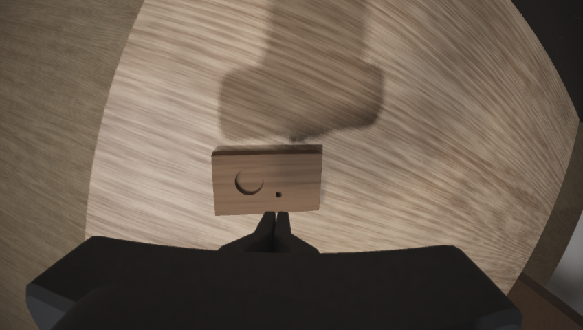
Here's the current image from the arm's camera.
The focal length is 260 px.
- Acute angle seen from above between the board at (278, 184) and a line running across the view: 2°
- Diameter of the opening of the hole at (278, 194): 0.2 inches
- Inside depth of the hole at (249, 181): 0.2 inches
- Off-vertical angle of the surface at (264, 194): 90°
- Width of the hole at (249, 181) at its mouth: 0.9 inches
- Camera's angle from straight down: 19°
